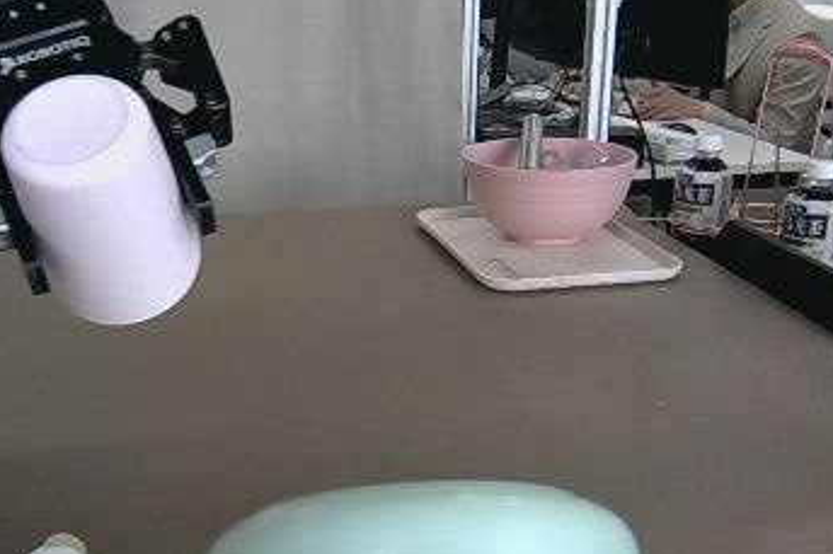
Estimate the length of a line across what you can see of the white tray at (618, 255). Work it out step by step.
True span: about 25.7 cm
Opposite edges: (441, 243), (679, 270)
Span in pixels = sqrt((679 - 441)^2 + (270 - 243)^2) = 240 px
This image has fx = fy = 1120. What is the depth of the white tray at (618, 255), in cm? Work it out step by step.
Distance = focal length * true span / span in pixels = 1120 * 25.7 / 240 = 119.9 cm
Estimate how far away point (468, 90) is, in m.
2.008
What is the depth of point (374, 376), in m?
0.911
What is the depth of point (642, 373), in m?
0.912
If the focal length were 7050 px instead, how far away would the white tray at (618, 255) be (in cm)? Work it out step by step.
Distance = focal length * true span / span in pixels = 7050 * 25.7 / 240 = 754.9 cm
